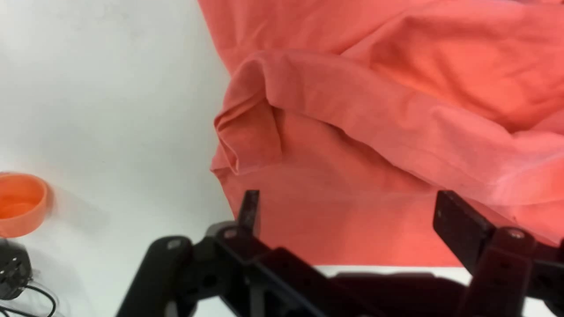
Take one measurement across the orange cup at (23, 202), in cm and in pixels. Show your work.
Actual size ≈ 6.2 cm
Edge pixels: (23, 174), (23, 234)
Size in pixels = 234 - 174 = 60 px
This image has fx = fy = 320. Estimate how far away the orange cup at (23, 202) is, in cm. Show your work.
Depth = focal length × actual size / size in pixels = 320 × 6.2 / 60 = 33.1 cm
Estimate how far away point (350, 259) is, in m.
0.287
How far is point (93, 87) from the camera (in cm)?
28.0
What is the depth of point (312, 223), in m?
0.279
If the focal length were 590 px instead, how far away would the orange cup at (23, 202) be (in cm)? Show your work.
Depth = focal length × actual size / size in pixels = 590 × 6.2 / 60 = 61.0 cm
